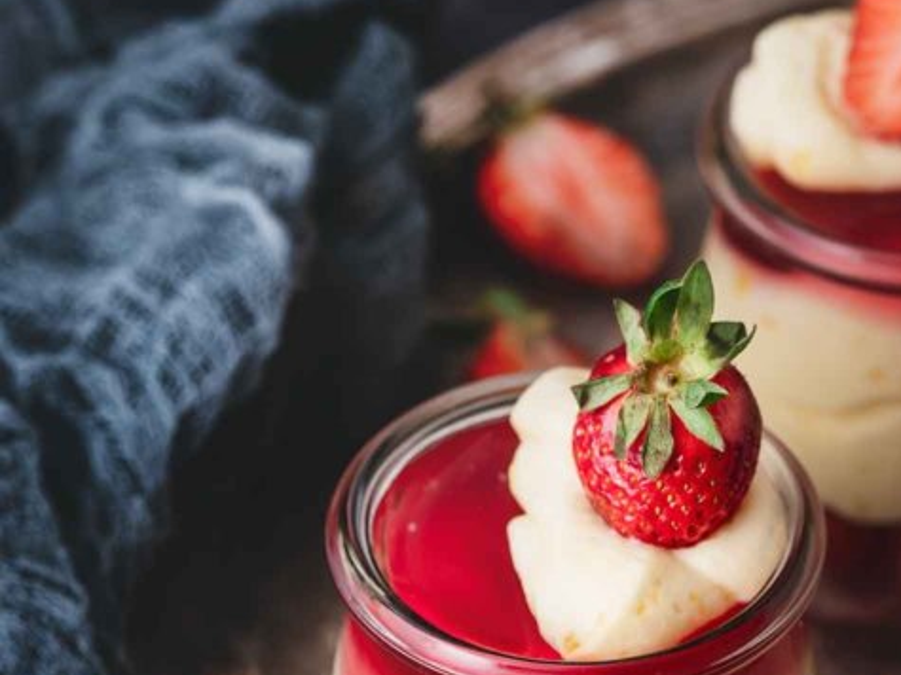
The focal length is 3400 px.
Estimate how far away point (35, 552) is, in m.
0.555
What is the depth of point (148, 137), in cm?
62.0
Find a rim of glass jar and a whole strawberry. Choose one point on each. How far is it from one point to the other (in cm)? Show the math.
Rim of glass jar: pixel (551, 672), depth ≈ 47.4 cm
Whole strawberry: pixel (668, 418), depth ≈ 46.8 cm
Offset in the image plane ≈ 3.9 cm
Depth offset = 47.4 - 46.8 = 0.6 cm
Distance = √(offset in the image plane² + depth offset²) = √(3.9² + 0.6²) = 3.9 cm
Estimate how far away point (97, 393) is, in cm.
57.7
